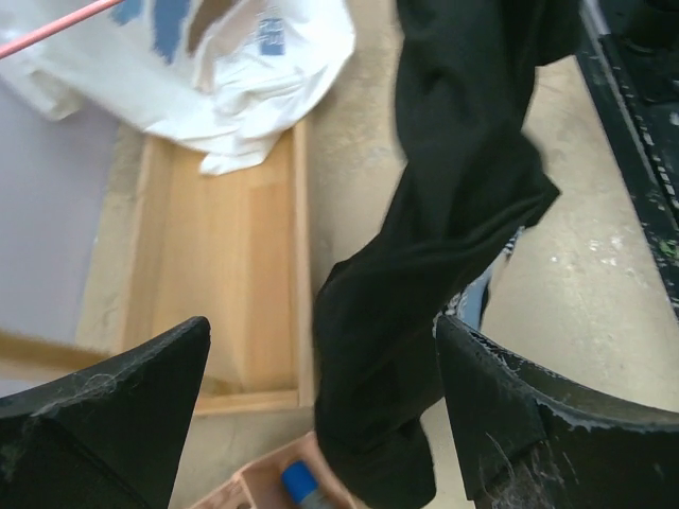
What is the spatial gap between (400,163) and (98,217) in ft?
1.485

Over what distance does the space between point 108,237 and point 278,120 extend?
11.94 inches

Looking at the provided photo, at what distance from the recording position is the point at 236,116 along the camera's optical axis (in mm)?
579

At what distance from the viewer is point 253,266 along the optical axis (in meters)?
0.521

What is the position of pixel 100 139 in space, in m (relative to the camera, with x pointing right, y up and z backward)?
(-0.382, 0.185, -0.637)

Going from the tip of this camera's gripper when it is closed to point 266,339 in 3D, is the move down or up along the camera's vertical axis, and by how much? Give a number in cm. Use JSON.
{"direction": "down", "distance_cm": 7.0}

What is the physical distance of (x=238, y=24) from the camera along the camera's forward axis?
1.863 feet

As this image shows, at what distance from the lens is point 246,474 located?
1.152ft

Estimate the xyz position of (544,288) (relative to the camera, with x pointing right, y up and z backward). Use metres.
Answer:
(0.216, -0.033, -0.444)

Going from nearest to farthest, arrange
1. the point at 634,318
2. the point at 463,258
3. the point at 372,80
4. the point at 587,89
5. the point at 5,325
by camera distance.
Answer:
the point at 463,258, the point at 634,318, the point at 5,325, the point at 587,89, the point at 372,80

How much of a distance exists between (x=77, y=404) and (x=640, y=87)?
646 millimetres

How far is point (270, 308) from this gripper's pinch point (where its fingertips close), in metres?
0.357

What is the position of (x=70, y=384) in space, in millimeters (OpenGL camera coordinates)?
(-58, -27, -86)

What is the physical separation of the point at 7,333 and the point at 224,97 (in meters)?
0.435

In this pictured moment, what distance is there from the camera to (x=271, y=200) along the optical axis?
0.554 metres

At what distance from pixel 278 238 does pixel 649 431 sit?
0.499 meters

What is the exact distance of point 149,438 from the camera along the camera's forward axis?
0.102 metres

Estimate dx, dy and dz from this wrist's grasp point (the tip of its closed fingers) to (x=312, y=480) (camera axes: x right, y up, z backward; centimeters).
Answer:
(-2.3, -19.0, -24.7)

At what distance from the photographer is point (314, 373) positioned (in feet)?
1.329

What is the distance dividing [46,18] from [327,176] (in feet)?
1.184

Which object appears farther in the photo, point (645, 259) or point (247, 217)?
point (247, 217)

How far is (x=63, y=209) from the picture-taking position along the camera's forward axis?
1.832ft

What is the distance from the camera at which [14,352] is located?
0.737 feet

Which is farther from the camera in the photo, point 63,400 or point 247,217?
point 247,217

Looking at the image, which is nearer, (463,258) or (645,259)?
(463,258)

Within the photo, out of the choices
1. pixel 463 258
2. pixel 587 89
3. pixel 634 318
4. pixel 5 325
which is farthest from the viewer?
pixel 587 89

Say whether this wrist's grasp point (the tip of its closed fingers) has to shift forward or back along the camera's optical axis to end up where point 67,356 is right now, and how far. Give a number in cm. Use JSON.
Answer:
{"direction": "forward", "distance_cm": 10.7}
